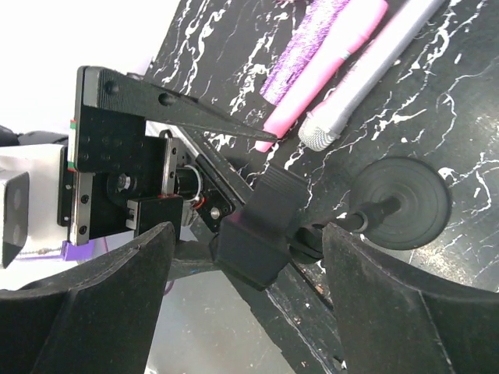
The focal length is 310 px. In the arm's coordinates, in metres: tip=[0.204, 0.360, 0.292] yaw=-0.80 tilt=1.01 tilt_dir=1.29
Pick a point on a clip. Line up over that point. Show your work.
Clip: pixel (265, 227)
Going straight down, the gripper lands at: (252, 229)
Offset right in the picture ~ 0.006 m
Offset up in the picture ~ 0.001 m
Picture right, in the arm's axes = (cos(yaw), sin(yaw)) = (cos(-0.80), sin(-0.80)) = (0.697, -0.717)
Picture up, in the arm's axes = (-sin(yaw), cos(yaw)) = (0.717, 0.697)
Move = offset right * picture right + offset up * picture up = 0.006 * (0.697, -0.717) + 0.001 * (0.717, 0.697) = (0.005, -0.004) m
Target = tip + move = (0.204, 0.360) + (0.005, -0.004) = (0.209, 0.356) m
Length of the move = sqrt(0.005**2 + (-0.004)**2) = 0.006 m
Already lined up (within 0.02 m)? 0.006 < 0.02, so yes
